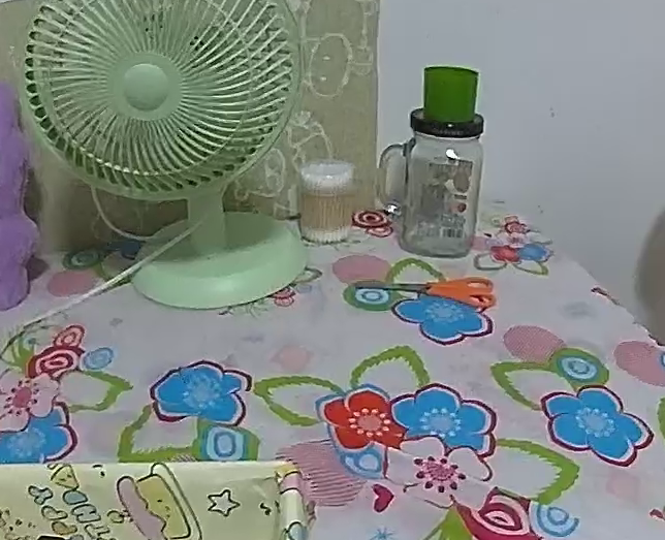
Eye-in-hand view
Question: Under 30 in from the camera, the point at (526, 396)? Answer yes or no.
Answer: yes

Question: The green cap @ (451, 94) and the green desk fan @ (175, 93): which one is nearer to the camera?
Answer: the green desk fan

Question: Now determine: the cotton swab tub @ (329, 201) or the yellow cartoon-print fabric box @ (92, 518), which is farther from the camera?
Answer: the cotton swab tub

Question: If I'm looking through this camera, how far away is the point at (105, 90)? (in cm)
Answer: roughly 42.1 cm

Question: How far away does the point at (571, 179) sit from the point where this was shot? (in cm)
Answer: roughly 81.0 cm

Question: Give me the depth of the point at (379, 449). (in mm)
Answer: roughly 399 mm

